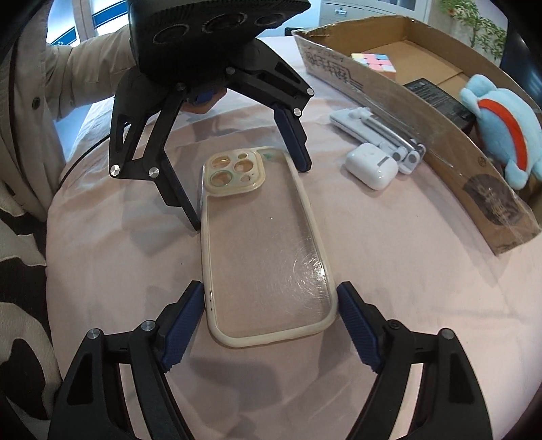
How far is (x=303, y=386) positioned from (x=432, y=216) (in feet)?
0.572

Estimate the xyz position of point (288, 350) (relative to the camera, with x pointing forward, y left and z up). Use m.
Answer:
(0.103, -0.010, -0.076)

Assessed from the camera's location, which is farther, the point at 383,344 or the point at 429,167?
the point at 429,167

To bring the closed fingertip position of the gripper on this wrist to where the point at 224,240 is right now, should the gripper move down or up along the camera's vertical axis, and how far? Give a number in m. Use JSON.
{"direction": "up", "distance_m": 0.023}

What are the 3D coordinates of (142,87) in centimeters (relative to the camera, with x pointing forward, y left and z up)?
(8.9, 8.0, 8.1)

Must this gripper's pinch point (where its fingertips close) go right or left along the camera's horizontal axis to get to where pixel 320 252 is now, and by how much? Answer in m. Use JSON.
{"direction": "right", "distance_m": 0.030}

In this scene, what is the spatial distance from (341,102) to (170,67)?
0.229 meters

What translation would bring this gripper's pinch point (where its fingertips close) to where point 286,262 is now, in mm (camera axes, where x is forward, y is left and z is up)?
(-4, -8, 10)

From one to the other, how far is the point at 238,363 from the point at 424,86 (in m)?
0.354

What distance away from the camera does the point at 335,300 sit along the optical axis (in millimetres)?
111

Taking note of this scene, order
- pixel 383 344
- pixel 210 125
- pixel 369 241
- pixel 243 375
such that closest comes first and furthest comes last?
pixel 383 344 < pixel 243 375 < pixel 369 241 < pixel 210 125

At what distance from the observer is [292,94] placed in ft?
0.470

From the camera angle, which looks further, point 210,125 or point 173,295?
point 210,125

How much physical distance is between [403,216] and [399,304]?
74 millimetres

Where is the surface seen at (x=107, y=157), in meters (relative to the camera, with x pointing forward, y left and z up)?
(0.187, 0.201, 0.077)

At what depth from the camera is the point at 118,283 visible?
118mm

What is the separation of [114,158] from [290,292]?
0.440ft

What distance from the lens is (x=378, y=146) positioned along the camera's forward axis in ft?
0.557

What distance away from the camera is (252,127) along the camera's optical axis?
0.204 metres

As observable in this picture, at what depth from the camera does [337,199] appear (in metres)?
0.156

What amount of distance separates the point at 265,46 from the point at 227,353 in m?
0.210

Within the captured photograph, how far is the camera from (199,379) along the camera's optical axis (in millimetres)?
90

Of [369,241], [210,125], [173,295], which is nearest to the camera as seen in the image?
[173,295]

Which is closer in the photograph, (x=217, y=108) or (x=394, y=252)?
(x=394, y=252)

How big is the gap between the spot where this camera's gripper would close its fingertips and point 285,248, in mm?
20

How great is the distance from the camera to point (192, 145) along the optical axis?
18.9 cm

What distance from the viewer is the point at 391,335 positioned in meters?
0.064
